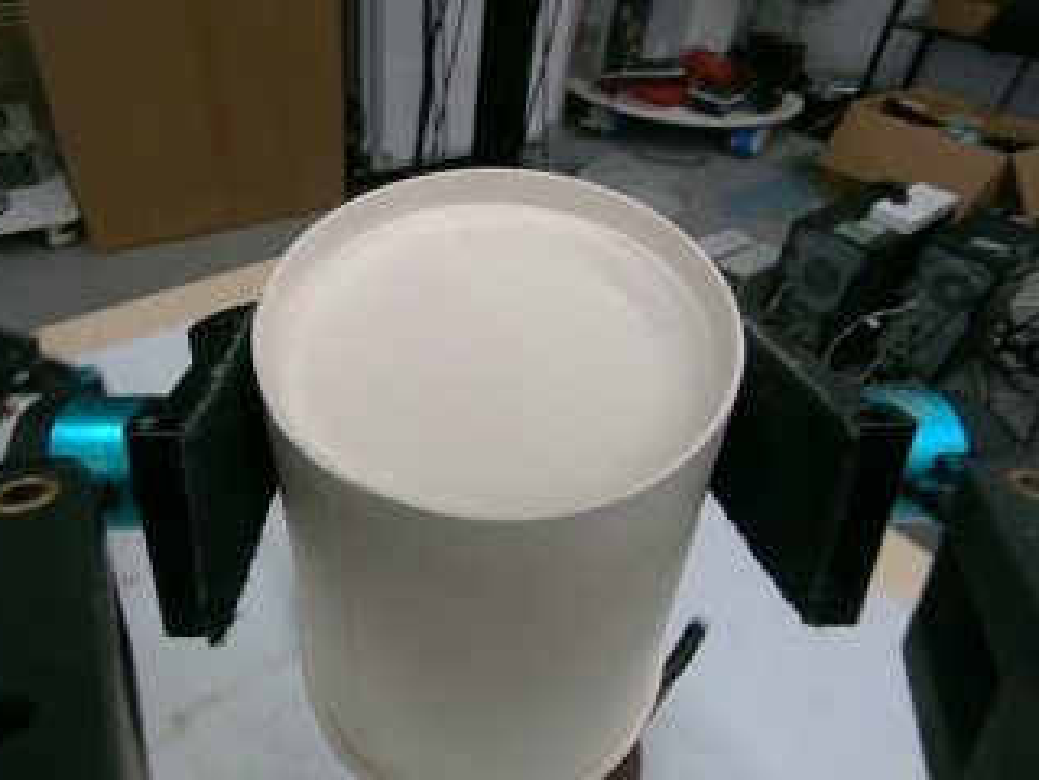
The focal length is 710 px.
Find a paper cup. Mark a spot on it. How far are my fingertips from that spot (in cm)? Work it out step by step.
Where the fingertips would meet: pixel (487, 430), depth ~ 11.2 cm
Paper cup: pixel (501, 333), depth ~ 9.3 cm
Forward = object depth - fingertip depth = 9.3 - 11.2 = -1.9 cm
Right of the fingertips ~ 0.0 cm
Down from the fingertips ~ -1.4 cm
Total distance = sqrt(forward**2 + right**2 + down**2) = sqrt((-1.9)**2 + 0.0**2 + (-1.4)**2) = 2.4 cm
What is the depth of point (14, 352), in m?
0.35
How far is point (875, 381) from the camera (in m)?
1.62
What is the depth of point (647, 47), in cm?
291.6
